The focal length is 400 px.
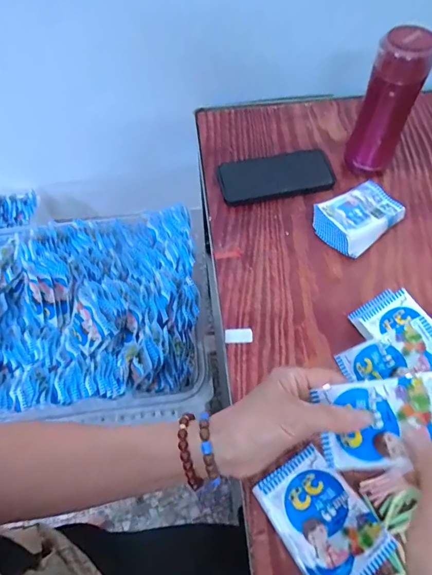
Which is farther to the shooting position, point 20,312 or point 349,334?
point 20,312

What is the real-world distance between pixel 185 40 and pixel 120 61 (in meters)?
0.162

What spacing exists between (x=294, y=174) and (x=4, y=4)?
0.429 meters

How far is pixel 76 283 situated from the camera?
0.620 meters

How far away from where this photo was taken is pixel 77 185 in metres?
1.209

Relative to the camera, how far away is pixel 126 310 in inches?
22.87

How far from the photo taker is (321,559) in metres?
0.336

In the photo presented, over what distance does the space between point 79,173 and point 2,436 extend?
0.979 metres

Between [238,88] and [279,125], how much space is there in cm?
43.2

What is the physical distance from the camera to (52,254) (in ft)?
2.109

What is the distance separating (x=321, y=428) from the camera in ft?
1.010

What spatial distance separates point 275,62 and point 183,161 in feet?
1.319

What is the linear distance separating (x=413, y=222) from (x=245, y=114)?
34.4cm

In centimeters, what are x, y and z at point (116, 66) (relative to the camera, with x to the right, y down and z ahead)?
(-20.2, -44.8, 80.8)

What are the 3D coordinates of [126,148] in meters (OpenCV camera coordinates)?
(-0.254, -0.396, 1.131)

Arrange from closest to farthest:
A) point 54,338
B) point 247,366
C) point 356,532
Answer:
1. point 356,532
2. point 247,366
3. point 54,338

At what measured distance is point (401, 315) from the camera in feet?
1.500

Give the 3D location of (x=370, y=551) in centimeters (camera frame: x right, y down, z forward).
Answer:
(13.2, 22.5, 34.0)

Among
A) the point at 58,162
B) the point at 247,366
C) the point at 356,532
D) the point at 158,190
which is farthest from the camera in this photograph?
the point at 158,190

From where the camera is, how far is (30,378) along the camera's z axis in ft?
2.011

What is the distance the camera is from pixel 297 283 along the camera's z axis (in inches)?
20.11

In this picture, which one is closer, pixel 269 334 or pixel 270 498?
pixel 270 498

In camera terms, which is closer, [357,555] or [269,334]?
[357,555]
